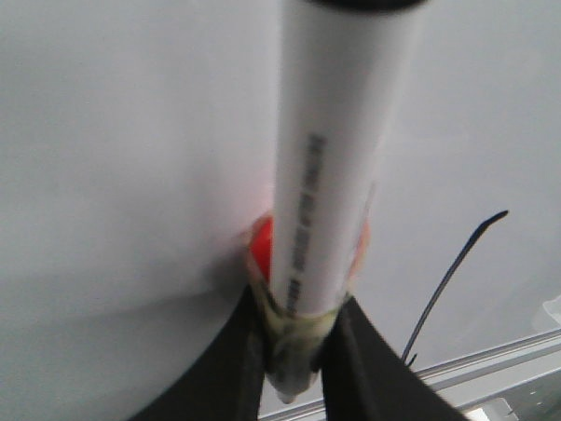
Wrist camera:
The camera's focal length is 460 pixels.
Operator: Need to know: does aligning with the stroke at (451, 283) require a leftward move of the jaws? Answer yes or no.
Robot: No
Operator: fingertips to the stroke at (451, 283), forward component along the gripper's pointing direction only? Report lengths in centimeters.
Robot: 4.6
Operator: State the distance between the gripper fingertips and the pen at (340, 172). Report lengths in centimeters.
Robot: 6.9
